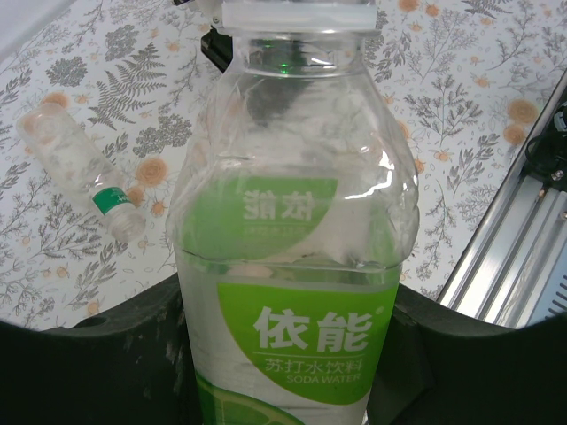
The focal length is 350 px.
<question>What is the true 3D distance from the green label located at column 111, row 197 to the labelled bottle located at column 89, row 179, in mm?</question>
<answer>46 millimetres</answer>
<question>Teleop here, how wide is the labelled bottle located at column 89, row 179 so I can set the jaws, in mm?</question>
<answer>66 millimetres</answer>
